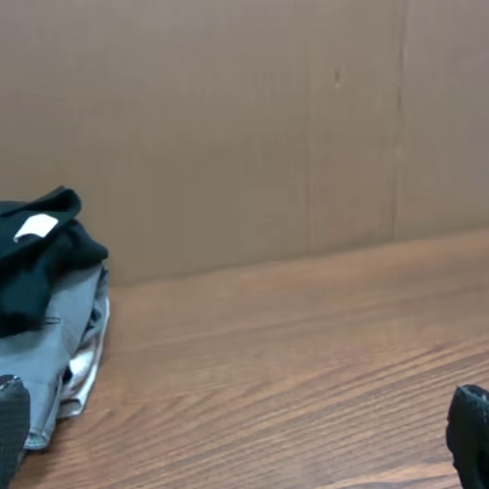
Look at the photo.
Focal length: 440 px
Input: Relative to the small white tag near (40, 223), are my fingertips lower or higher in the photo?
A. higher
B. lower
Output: B. lower
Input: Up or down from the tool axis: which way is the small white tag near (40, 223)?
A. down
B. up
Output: A. down
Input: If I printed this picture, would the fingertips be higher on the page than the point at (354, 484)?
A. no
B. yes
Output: B. yes
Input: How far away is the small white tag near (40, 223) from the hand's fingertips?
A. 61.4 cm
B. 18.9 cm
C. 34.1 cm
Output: C. 34.1 cm
